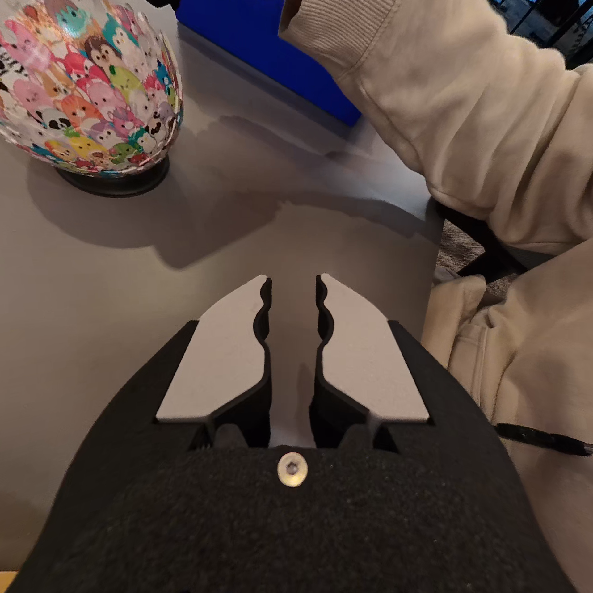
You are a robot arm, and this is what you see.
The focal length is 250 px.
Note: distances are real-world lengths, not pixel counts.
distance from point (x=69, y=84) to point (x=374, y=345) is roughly 20.3 cm
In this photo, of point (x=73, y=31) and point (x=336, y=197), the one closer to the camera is point (x=73, y=31).
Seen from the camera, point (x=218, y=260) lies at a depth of 23.1 cm.
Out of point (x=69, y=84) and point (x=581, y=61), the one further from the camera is point (x=581, y=61).
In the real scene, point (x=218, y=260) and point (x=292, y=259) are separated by 7.3 cm, point to point.
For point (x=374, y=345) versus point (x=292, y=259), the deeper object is point (x=292, y=259).
